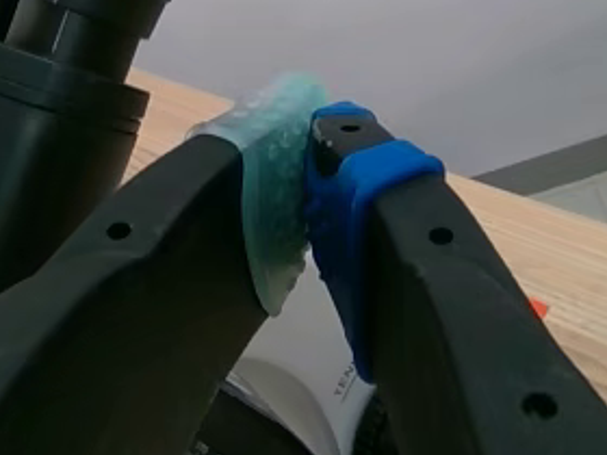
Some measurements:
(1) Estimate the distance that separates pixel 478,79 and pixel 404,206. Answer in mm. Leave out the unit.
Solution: 1220
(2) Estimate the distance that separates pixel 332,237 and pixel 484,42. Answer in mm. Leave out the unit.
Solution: 1166
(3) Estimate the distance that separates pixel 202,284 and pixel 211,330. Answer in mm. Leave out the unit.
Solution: 8
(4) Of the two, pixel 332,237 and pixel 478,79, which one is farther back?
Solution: pixel 478,79
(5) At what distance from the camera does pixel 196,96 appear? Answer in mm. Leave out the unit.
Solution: 744
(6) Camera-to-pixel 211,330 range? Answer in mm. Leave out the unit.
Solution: 108
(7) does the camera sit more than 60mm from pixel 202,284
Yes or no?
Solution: yes
